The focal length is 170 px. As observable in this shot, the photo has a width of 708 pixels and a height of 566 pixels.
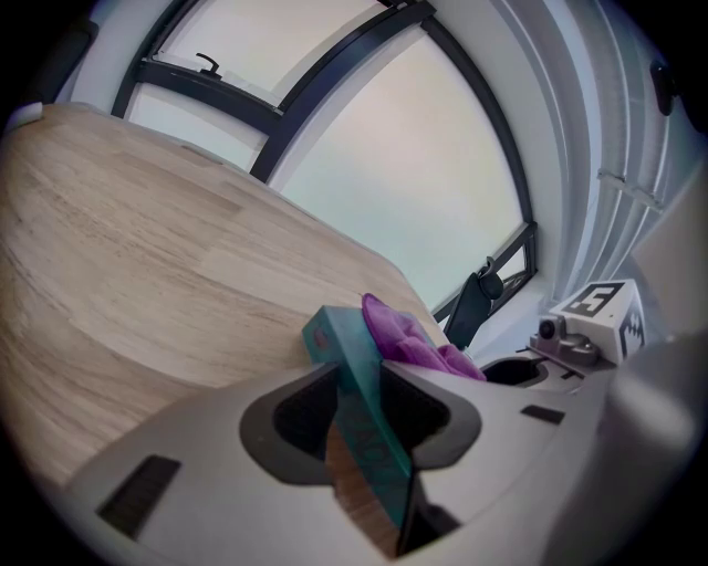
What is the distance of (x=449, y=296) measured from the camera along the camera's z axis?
1.39 m

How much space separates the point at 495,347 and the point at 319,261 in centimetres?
231.6

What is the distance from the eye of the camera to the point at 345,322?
126mm

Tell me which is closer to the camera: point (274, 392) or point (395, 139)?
point (274, 392)

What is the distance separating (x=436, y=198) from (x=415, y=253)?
358mm

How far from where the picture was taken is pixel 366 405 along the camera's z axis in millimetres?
98

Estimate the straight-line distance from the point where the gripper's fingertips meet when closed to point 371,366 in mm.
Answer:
7

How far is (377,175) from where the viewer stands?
69.5 centimetres

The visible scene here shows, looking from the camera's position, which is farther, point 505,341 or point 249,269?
point 505,341

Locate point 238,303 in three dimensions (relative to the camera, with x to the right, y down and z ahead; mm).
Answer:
(-90, 15, 114)

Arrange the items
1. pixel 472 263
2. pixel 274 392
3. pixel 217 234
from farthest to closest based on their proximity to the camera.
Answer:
pixel 472 263
pixel 217 234
pixel 274 392

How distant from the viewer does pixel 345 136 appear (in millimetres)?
566

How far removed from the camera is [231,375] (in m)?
0.08

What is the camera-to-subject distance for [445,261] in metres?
1.12

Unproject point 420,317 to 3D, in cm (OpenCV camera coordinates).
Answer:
(15.7, 8.1, 37.8)

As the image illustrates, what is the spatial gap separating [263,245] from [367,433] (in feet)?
0.69

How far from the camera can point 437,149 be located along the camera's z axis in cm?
64.3

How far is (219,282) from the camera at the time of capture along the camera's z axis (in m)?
0.11

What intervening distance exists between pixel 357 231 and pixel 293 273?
28.83 inches

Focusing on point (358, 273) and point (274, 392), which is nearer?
point (274, 392)

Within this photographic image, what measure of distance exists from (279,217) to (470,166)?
41.39 inches

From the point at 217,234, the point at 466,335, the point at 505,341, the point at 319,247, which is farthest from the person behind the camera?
the point at 505,341

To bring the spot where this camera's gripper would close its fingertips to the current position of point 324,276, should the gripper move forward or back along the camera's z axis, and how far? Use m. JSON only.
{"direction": "forward", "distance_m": 0.119}

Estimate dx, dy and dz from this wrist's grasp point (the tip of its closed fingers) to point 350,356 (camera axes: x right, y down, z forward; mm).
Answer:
(-11, -1, 5)

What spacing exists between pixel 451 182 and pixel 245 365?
1.09 meters

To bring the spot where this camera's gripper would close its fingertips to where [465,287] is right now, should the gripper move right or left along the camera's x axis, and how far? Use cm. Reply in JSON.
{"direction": "right", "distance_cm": 51.6}

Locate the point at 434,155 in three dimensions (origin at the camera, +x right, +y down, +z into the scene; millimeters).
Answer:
(392, -638, 660)
